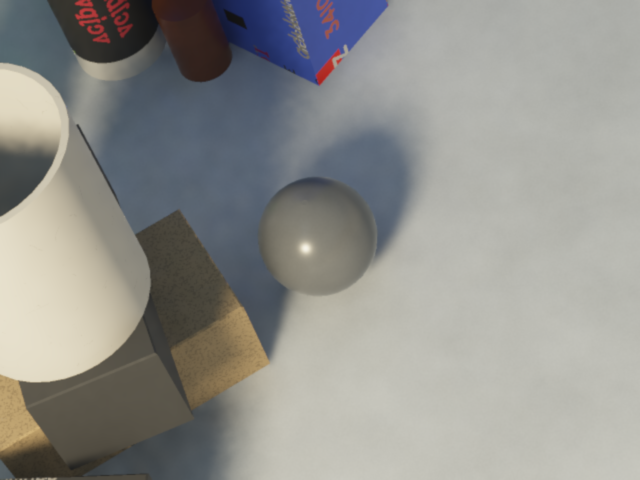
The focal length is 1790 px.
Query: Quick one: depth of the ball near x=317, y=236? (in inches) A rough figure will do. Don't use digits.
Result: thirty-two inches
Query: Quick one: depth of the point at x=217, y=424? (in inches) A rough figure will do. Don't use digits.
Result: thirty-three inches
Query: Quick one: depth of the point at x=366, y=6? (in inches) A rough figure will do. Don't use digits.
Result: thirty-seven inches
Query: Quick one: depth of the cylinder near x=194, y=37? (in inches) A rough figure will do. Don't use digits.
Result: thirty-six inches
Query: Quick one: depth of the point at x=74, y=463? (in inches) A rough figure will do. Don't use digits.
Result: thirty inches
